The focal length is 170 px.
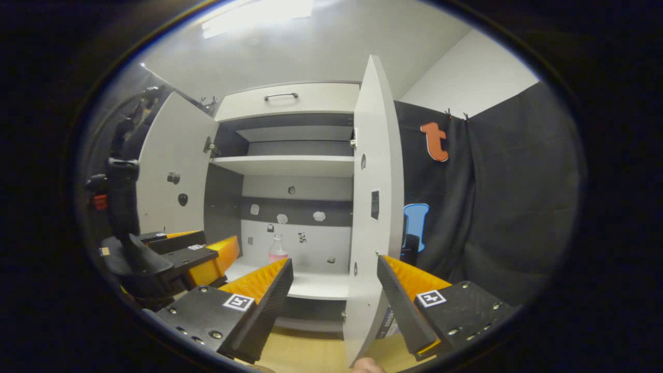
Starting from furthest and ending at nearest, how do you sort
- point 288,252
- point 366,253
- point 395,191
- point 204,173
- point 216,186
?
point 288,252 > point 216,186 > point 204,173 > point 366,253 > point 395,191

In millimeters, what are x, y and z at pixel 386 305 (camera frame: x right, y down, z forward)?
(69, 164, 156)

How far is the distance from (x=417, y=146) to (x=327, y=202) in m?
0.568

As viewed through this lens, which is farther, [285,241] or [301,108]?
[285,241]

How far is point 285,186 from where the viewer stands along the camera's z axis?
2.314 ft

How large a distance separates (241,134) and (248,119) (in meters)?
0.188

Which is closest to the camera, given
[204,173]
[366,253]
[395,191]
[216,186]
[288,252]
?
[395,191]

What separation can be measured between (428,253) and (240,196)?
39.00 inches

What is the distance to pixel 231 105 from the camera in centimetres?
43.8

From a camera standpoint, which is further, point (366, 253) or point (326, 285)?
point (326, 285)

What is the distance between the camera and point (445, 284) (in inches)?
3.06

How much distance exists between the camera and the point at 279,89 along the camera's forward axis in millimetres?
459

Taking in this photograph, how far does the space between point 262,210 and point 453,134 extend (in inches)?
44.88

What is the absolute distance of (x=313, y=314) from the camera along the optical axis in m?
0.456

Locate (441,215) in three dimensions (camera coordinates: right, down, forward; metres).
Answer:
(0.562, 0.144, 0.723)

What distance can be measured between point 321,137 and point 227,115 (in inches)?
15.12

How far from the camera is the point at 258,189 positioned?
705 mm

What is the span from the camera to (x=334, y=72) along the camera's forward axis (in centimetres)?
136.3

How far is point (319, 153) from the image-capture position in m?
0.696

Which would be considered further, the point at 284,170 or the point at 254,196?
the point at 254,196

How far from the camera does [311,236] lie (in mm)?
682

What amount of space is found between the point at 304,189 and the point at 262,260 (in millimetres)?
431

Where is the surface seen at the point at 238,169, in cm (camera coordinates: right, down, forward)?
(-36.5, -9.4, 57.1)
